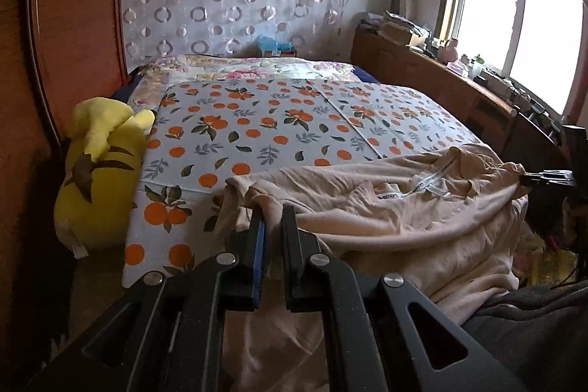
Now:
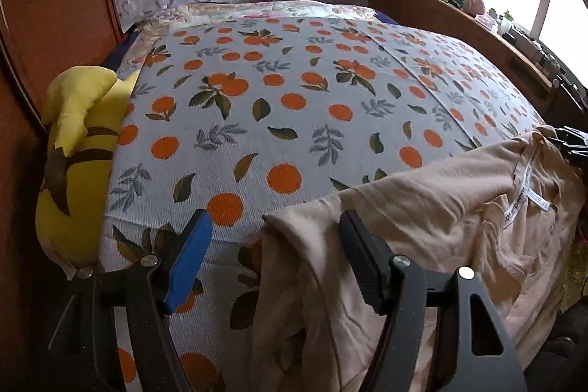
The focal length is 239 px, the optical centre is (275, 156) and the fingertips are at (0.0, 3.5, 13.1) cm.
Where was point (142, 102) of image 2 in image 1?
[162, 128]
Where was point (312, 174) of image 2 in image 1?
[256, 168]
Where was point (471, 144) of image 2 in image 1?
[379, 159]
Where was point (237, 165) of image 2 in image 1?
[216, 162]
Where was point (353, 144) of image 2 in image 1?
[284, 156]
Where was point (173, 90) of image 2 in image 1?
[182, 123]
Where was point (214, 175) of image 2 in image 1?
[204, 166]
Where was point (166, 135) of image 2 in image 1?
[177, 146]
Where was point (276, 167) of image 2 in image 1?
[237, 164]
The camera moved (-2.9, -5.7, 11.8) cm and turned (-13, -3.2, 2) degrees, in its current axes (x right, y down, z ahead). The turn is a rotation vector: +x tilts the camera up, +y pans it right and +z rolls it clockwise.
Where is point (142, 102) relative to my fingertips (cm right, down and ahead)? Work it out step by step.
Match in image 1: (162, 128)
Lens distortion: noticeable, but triangulation still works here
Without the rotation = (162, 128) rotated by (13, 3.2, -2) degrees = (171, 76)
Parallax in x = 171 - 142 = 29 px
Pixels from centre = 171 - 275 = -104 px
Depth = (focal length * move right - pixels from centre * move ahead) / parallax = (239 * (-2.9) - (-104) * 11.8) / 29 = (-693.1 - (-1227.2)) / 29 = 534.1 / 29 = 18.4 cm
Right of the camera: about -11.7 cm
Down from the camera: about -4.7 cm
Offset = (right, down, depth) - fingertips = (-11.7, -4.7, 18.4) - (0.0, 3.5, 13.1) = (-11.7, -8.2, 5.3) cm
If I closed now, would that point be between the fingertips? no
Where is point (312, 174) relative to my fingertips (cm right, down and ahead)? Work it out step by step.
Match in image 1: (256, 168)
Lens distortion: small
Without the rotation = (256, 168) rotated by (13, 3.2, -2) degrees = (269, 114)
Parallax in y = 114 - 174 = -60 px
Pixels from centre = 114 - 156 = -42 px
Depth = (focal length * move down - pixels from centre * move ahead) / parallax = (239 * (-5.7) - (-42) * 11.8) / (-60) = (-1362.3 - (-495.6)) / (-60) = -866.7 / (-60) = 14.4 cm
Right of the camera = (x - centre x) * depth / focal length = (312 - 275) * 14.4 / 239 = 2.2 cm
Down from the camera = (y - centre y) * depth / focal length = (174 - 156) * 14.4 / 239 = 1.1 cm
Offset = (right, down, depth) - fingertips = (2.2, 1.1, 14.4) - (0.0, 3.5, 13.1) = (2.2, -2.4, 1.3) cm
If I closed now, would that point be between the fingertips? no
